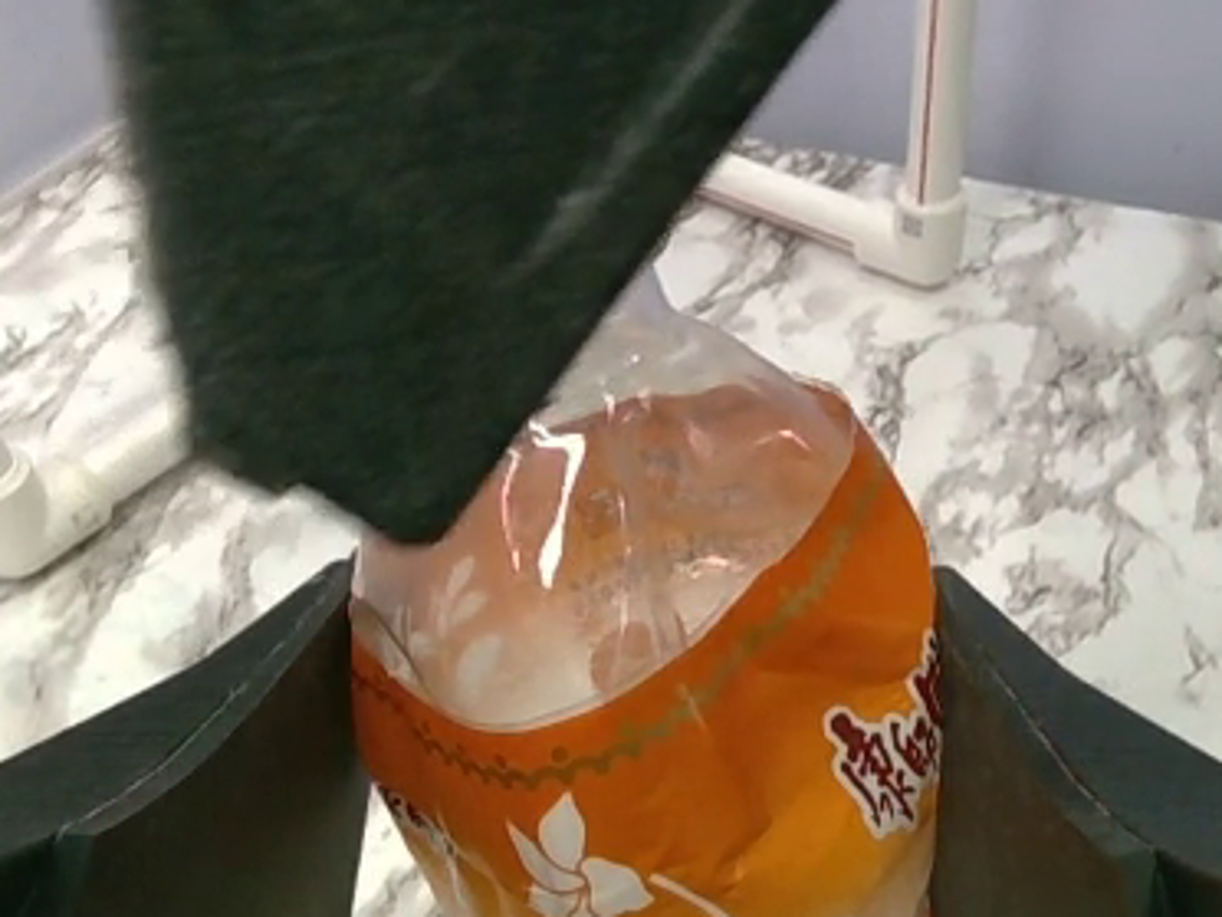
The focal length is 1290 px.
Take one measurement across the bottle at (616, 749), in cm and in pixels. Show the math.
Real span ~ 5.4 cm
Edge pixels: (366, 762), (941, 734)
Apparent span = sqrt((941 - 366)**2 + (762 - 734)**2) = 576 px
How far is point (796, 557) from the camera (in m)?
0.12
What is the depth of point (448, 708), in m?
0.11
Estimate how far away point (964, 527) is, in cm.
51.0
